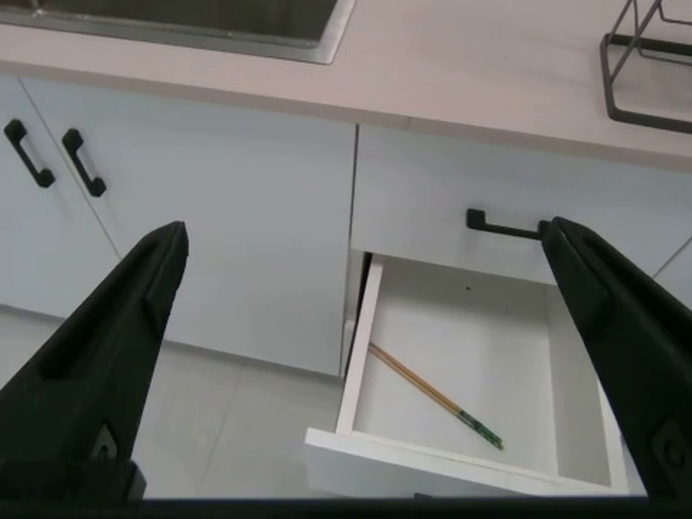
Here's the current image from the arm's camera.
Can you tell how far the chopstick at [436, 395] is from the camera? Use inches. -> 25.9 in
What is the depth value of the surface at [2, 162]? Use inches. -> 24.1 in
Which is nearer in depth, the surface at [436, 290] or the surface at [586, 30]? -> The surface at [586, 30]
Does the surface at [294, 193] sit beyond the 40 in mark from the camera? Yes or no? -> No
